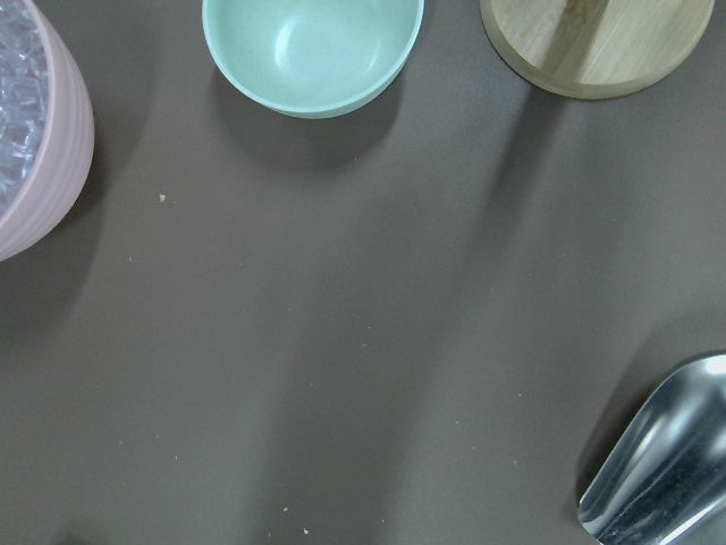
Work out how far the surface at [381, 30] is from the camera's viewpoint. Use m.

0.352 meters.

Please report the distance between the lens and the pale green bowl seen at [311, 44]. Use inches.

14.4 inches.

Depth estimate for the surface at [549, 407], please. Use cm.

33.6 centimeters.

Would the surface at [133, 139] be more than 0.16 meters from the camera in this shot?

Yes.

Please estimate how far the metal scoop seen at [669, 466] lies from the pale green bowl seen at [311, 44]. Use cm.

35.2 centimeters.

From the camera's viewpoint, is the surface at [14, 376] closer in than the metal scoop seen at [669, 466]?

No.

